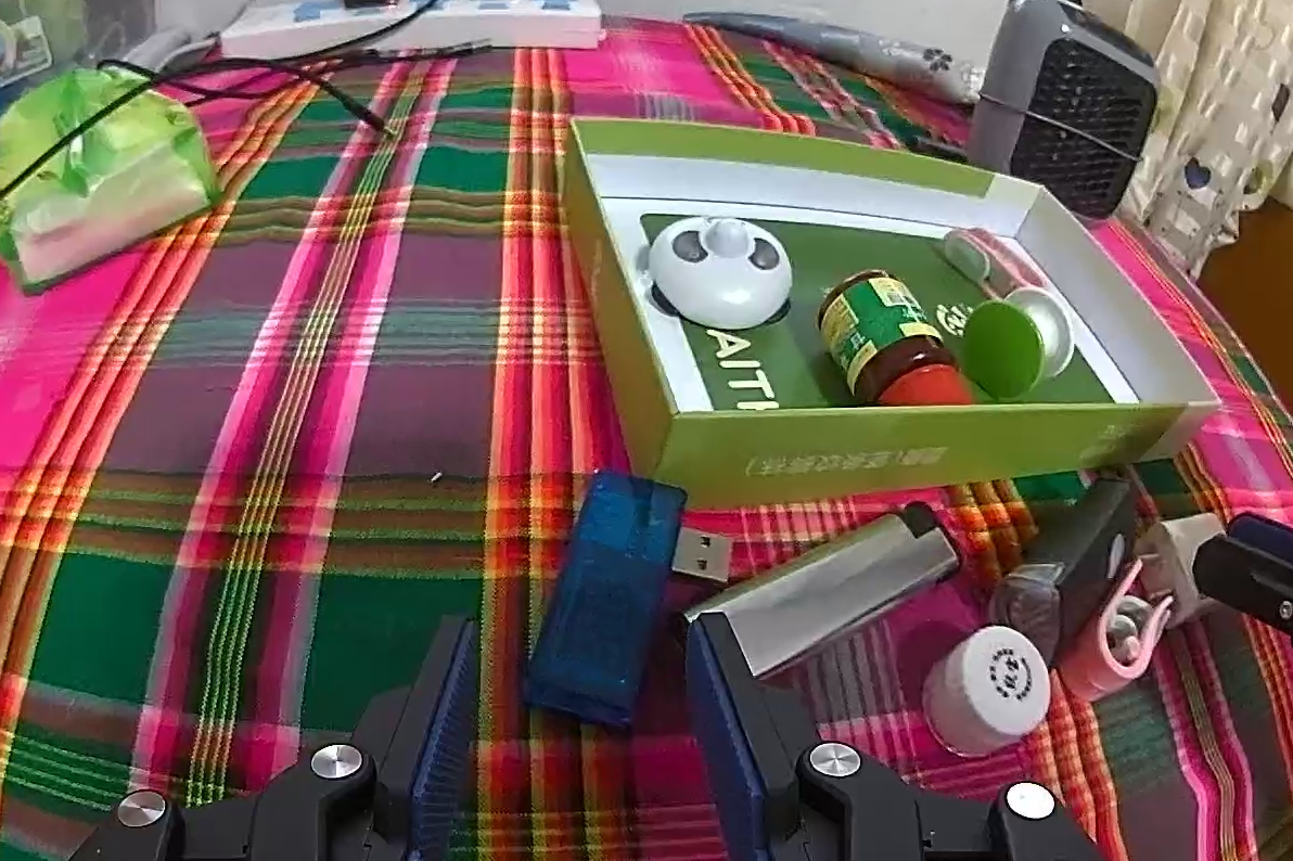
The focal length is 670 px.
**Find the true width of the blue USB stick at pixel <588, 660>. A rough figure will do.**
0.02m

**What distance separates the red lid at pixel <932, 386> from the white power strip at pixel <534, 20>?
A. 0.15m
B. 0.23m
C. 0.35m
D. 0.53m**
C

